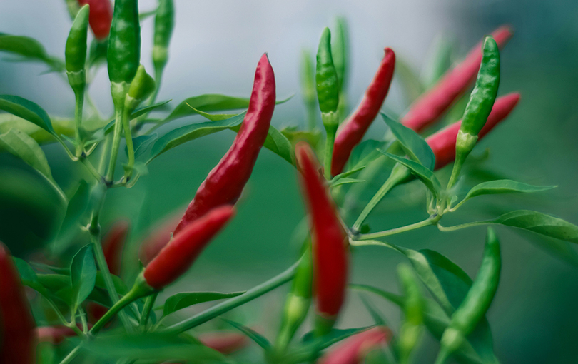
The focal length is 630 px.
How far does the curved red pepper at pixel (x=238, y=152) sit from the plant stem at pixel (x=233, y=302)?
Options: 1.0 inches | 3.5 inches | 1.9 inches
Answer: 1.9 inches
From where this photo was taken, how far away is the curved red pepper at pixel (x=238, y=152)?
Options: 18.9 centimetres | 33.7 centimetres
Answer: 18.9 centimetres
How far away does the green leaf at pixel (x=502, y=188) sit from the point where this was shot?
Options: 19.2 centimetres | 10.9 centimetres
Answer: 19.2 centimetres
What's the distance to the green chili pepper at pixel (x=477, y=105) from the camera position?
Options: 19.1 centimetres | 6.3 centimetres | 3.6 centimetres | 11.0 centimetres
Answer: 19.1 centimetres
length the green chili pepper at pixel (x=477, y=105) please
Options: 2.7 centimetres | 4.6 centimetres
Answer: 4.6 centimetres
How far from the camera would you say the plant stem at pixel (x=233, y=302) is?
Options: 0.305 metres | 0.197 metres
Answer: 0.197 metres
